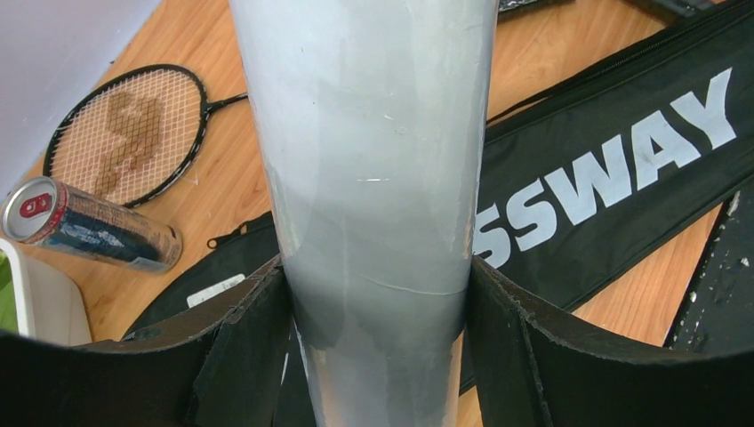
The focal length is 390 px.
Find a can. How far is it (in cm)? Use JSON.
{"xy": [56, 218], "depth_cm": 28.1}
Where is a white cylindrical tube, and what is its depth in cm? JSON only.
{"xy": [367, 70], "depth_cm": 7.4}
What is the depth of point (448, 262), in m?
0.104
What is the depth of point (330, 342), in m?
0.115
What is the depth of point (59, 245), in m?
0.295
